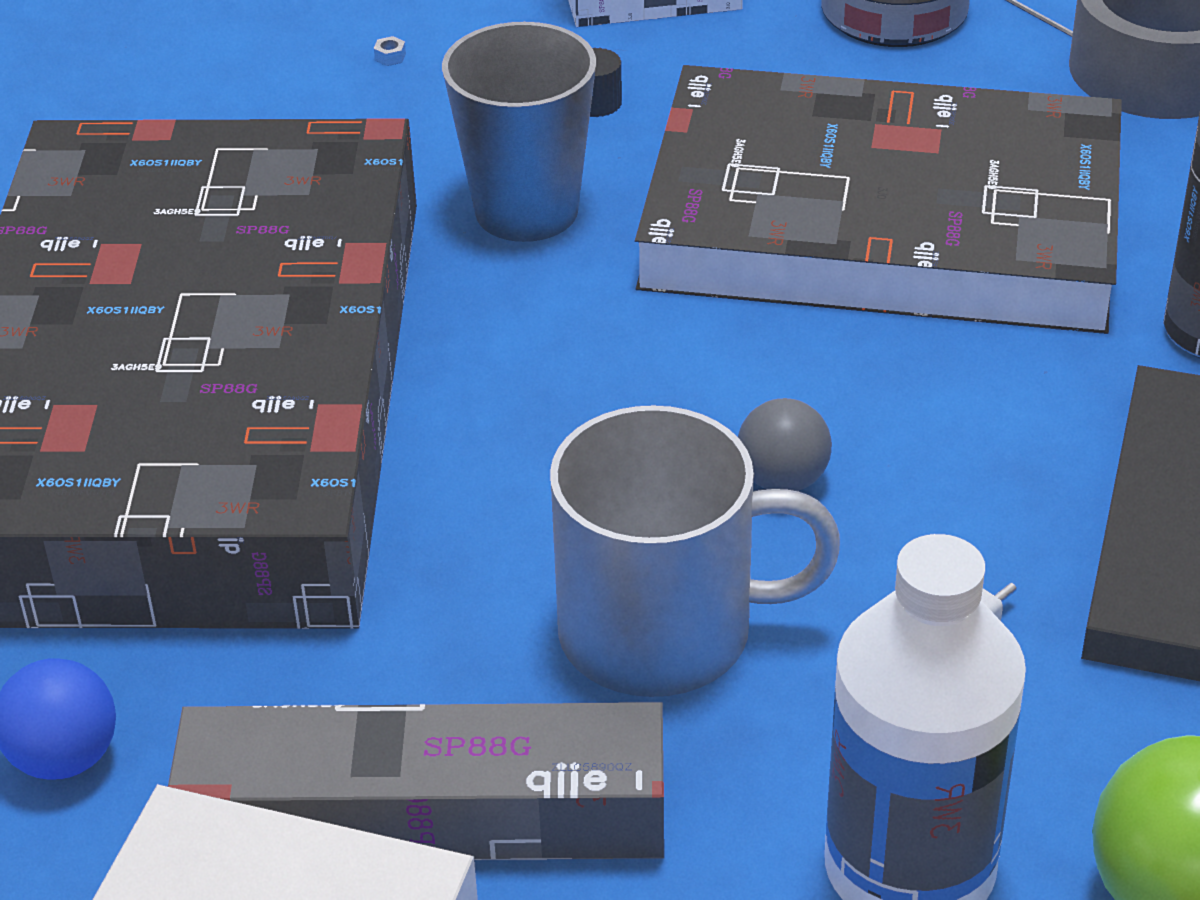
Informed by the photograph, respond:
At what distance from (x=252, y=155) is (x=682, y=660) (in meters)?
0.379

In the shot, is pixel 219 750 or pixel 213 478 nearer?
pixel 219 750

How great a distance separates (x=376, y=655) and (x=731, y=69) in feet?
1.423

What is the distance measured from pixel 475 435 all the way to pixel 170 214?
18.9 centimetres

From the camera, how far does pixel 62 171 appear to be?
1191mm

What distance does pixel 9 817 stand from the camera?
957 mm

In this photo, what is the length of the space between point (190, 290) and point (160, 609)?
17.0cm

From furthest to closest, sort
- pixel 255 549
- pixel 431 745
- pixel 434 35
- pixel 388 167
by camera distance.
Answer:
pixel 434 35 → pixel 388 167 → pixel 255 549 → pixel 431 745

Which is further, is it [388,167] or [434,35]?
[434,35]

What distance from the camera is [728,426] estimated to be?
1123 mm

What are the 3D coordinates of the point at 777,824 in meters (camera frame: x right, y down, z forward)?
(0.070, 0.148, 0.946)

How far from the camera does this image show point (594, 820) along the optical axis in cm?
91.8

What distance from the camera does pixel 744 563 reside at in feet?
3.214

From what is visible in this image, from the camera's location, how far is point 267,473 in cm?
102.2

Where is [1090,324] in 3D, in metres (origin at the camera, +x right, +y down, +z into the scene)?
(0.239, -0.061, 1.167)

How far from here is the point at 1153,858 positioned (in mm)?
861

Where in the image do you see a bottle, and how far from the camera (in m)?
(923, 734), 0.833 m

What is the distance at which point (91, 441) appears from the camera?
1.040 meters
